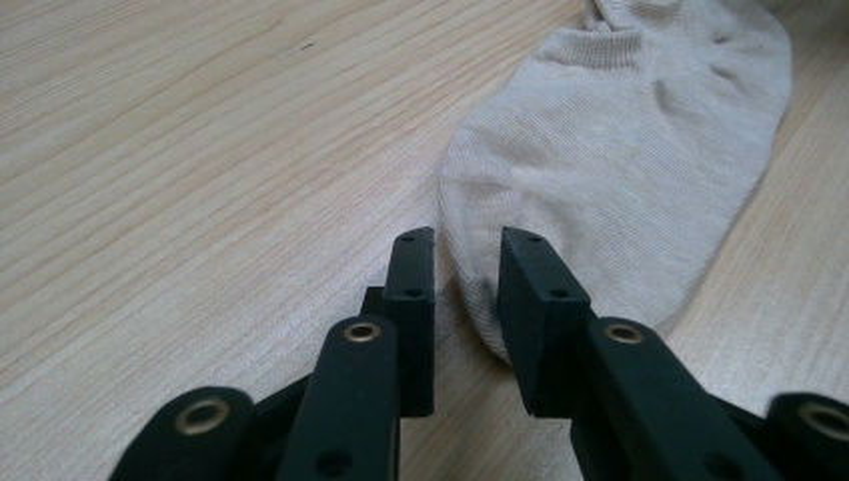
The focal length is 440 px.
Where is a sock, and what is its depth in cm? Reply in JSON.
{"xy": [609, 157], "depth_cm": 12.6}
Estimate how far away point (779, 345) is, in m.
0.111
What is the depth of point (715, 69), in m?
0.156
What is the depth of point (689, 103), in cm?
14.6
